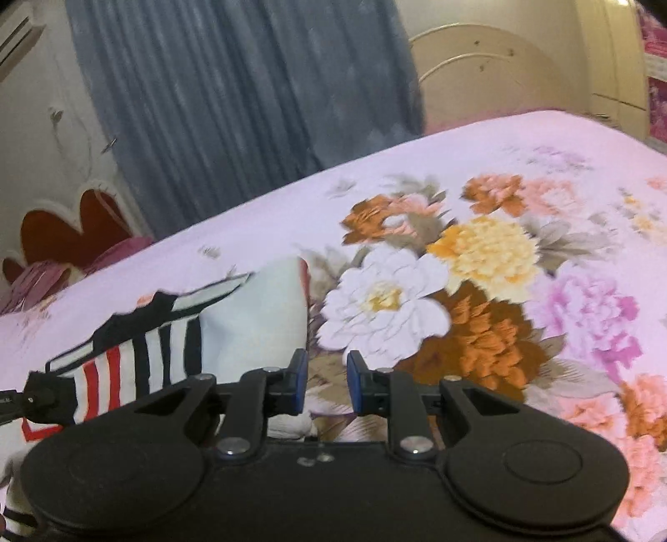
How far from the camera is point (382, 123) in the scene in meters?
1.40

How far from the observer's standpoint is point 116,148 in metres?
1.23

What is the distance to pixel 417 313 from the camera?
0.25 m

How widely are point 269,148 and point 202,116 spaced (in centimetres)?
38.9

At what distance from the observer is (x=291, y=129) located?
1.38 metres

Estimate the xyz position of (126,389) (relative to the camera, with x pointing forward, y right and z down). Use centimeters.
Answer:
(26.4, -21.4, 11.2)

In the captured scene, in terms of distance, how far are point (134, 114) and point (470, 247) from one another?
1.64 meters

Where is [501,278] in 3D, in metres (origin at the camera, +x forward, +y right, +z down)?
(0.244, 0.153, -0.005)

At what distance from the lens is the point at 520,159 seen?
0.39 m

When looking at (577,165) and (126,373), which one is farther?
(577,165)

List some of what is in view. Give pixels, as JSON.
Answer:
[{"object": "sweater", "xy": [258, 317]}]

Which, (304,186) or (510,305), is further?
(304,186)

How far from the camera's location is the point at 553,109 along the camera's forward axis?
144.9 cm

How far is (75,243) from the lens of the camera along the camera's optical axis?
1.44 m

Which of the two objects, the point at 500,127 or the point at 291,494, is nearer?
the point at 291,494

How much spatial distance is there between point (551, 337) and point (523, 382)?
45 mm

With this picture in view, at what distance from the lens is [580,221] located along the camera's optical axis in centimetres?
25.9

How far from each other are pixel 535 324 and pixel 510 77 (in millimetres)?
1975
